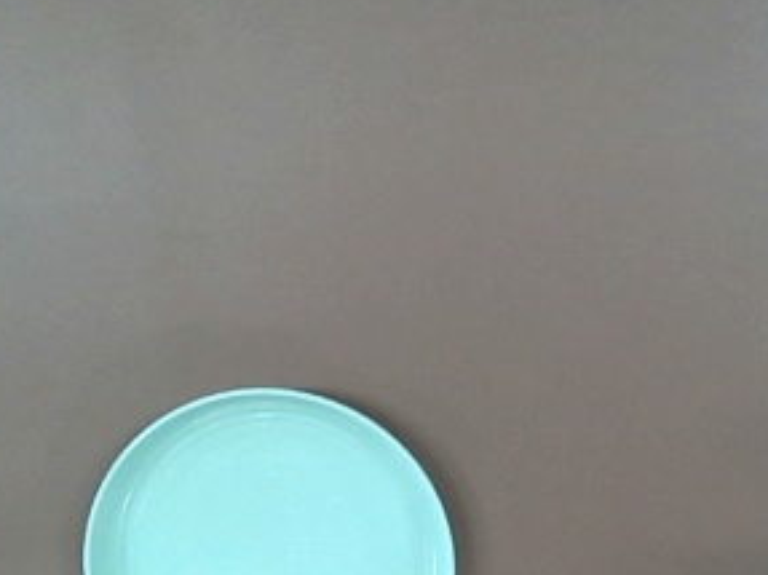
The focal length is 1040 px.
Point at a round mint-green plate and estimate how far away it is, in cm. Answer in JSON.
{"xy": [268, 560], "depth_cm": 57.5}
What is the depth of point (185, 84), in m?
0.528
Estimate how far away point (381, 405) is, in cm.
56.0
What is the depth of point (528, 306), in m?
0.548
